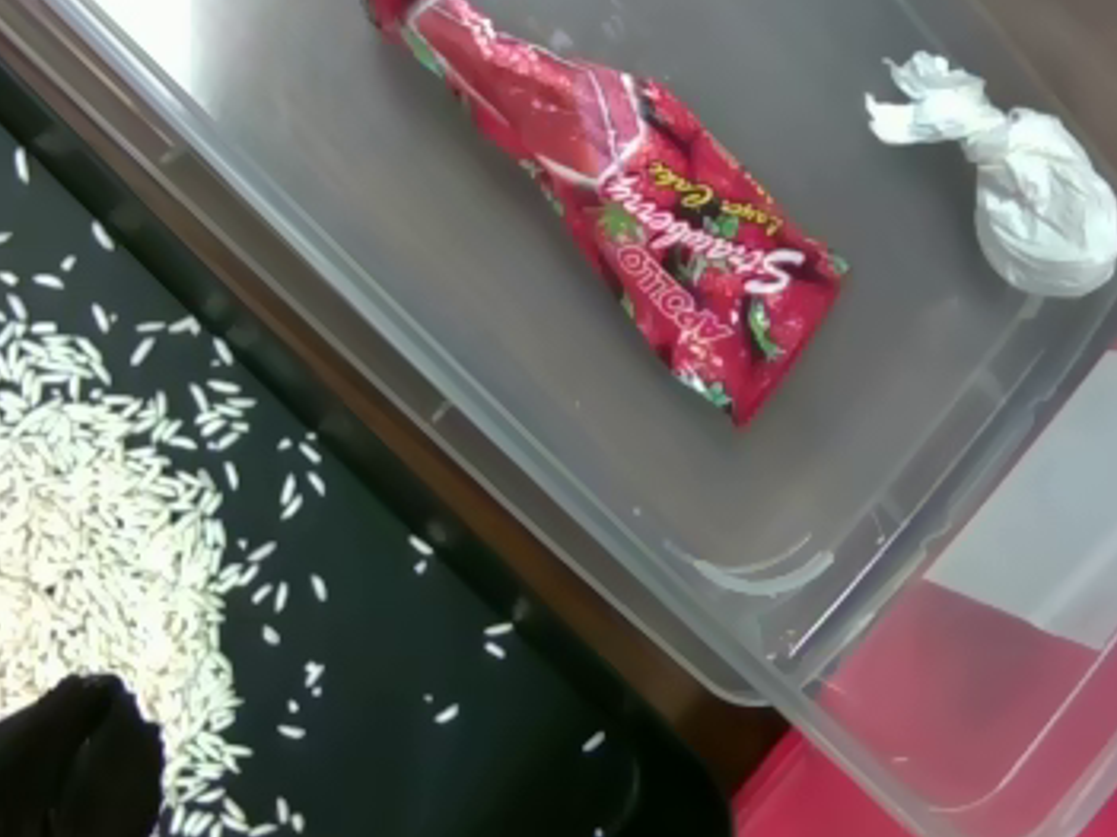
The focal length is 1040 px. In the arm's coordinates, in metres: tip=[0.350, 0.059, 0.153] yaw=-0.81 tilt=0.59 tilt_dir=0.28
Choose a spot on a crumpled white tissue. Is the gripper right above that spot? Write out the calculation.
Crumpled white tissue: at (1032, 198)
Going straight down, the gripper lands at: (448, 545)
Gap right in the picture: about 0.144 m
Gap up in the picture: about 0.089 m
Picture right, in the arm's axes = (cos(yaw), sin(yaw)) = (cos(-0.81), sin(-0.81)) = (0.689, -0.724)
Picture up, in the arm's axes = (-sin(yaw), cos(yaw)) = (0.724, 0.689)
Move = gap right * picture right + gap up * picture up = 0.144 * (0.689, -0.724) + 0.089 * (0.724, 0.689) = (0.164, -0.043) m
New position = tip + move = (0.350, 0.059) + (0.164, -0.043) = (0.514, 0.016) m
Length of the move = sqrt(0.164^2 + (-0.043)^2) = 0.170 m
Lined up (within 0.02 m)? 0.170 >= 0.02, so no
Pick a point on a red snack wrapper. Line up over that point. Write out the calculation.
Red snack wrapper: at (618, 189)
Going straight down, the gripper lands at: (448, 545)
Gap right in the picture: about 0.038 m
Gap up in the picture: about 0.087 m
Picture right, in the arm's axes = (cos(yaw), sin(yaw)) = (cos(-0.81), sin(-0.81)) = (0.689, -0.724)
Picture up, in the arm's axes = (-sin(yaw), cos(yaw)) = (0.724, 0.689)
Move = gap right * picture right + gap up * picture up = 0.038 * (0.689, -0.724) + 0.087 * (0.724, 0.689) = (0.089, 0.032) m
New position = tip + move = (0.350, 0.059) + (0.089, 0.032) = (0.439, 0.091) m
Length of the move = sqrt(0.089^2 + 0.032^2) = 0.095 m
Lined up before the move (within 0.02 m)? 0.095 >= 0.02, so no
